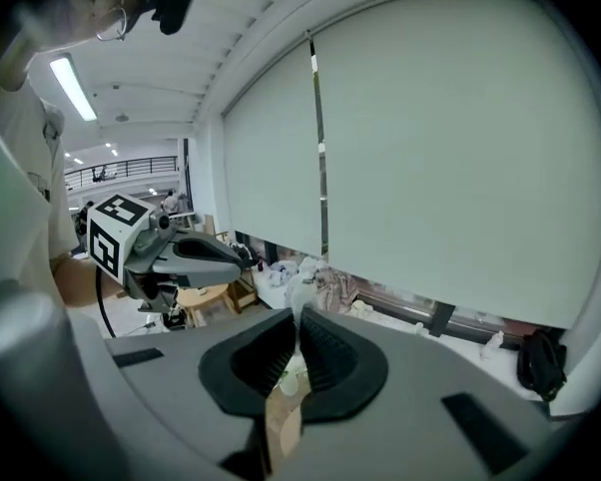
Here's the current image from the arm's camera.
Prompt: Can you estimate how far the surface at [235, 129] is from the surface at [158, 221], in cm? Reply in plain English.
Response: Between the surface at [158, 221] and the surface at [235, 129], the distance is 210.0 cm.

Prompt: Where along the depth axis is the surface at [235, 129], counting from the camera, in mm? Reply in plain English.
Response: From the viewpoint of this photo, the surface at [235, 129] is 1583 mm away.

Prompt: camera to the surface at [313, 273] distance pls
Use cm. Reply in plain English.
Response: In camera coordinates, the surface at [313, 273] has a depth of 103.8 cm.

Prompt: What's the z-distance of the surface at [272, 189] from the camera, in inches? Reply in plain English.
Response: Along the camera's viewing axis, the surface at [272, 189] is 52.5 in out.

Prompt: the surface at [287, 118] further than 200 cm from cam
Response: No

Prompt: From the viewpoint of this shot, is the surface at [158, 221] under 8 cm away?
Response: No

